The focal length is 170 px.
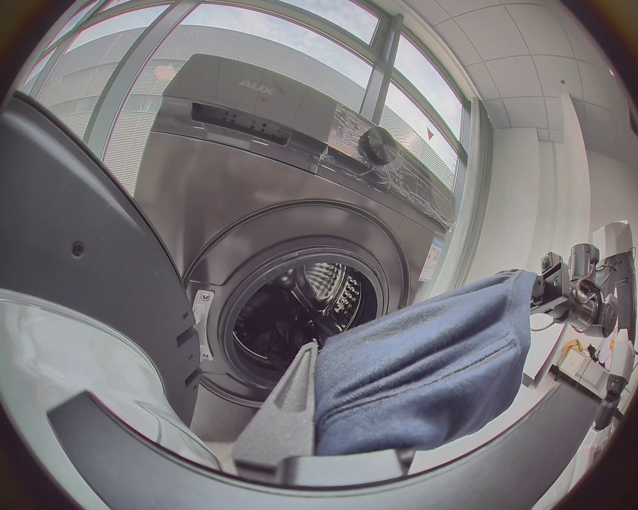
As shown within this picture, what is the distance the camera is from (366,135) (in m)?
0.209

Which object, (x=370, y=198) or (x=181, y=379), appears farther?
(x=370, y=198)

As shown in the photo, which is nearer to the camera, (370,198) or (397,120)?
(370,198)

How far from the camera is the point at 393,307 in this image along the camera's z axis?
0.364 m

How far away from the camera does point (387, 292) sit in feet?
1.120

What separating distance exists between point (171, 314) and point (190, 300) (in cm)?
8.1

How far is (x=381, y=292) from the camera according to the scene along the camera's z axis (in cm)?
32.6

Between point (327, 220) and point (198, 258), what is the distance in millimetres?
175

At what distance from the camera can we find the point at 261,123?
0.159m

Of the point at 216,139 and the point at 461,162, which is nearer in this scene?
the point at 216,139

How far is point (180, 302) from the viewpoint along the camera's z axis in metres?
0.134

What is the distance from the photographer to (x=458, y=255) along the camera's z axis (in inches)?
58.83

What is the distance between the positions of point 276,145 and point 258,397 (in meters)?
0.460

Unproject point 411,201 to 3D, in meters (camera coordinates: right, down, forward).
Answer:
(0.165, -0.094, 0.276)

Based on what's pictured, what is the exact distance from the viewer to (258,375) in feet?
0.942

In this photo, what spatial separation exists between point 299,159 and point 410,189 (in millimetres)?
198

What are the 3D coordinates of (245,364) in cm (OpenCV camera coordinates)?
(-13.6, 20.7, 27.3)

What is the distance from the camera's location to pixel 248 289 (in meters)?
0.219

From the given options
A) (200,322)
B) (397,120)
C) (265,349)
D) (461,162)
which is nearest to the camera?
(200,322)

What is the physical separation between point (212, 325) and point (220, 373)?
115 mm

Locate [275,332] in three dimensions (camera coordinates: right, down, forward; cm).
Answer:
(-11.1, 20.4, 41.6)

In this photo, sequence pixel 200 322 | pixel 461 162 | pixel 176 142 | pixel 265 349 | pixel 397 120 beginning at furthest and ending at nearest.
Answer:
pixel 461 162 > pixel 397 120 > pixel 265 349 > pixel 200 322 > pixel 176 142

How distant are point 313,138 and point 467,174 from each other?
2210mm
